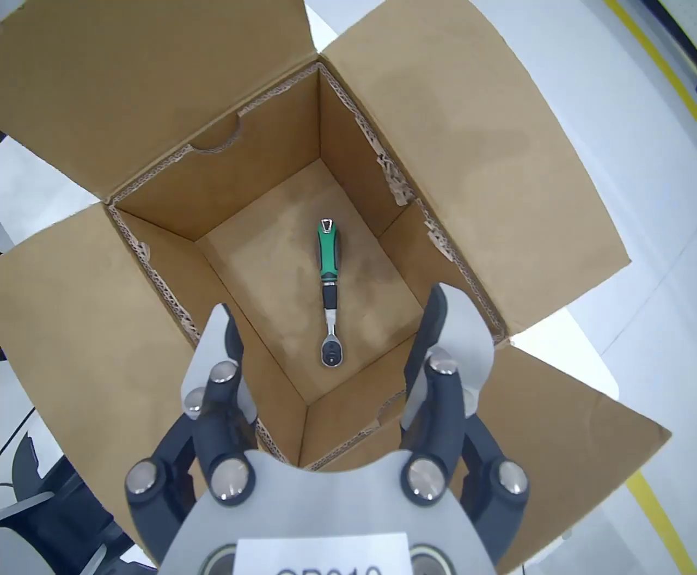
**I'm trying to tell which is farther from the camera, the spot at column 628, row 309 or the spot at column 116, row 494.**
spot at column 628, row 309

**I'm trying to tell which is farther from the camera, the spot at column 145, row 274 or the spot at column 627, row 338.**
spot at column 627, row 338

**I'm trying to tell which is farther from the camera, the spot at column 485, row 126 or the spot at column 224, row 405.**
spot at column 485, row 126

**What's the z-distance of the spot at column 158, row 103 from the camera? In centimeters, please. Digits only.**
18.4

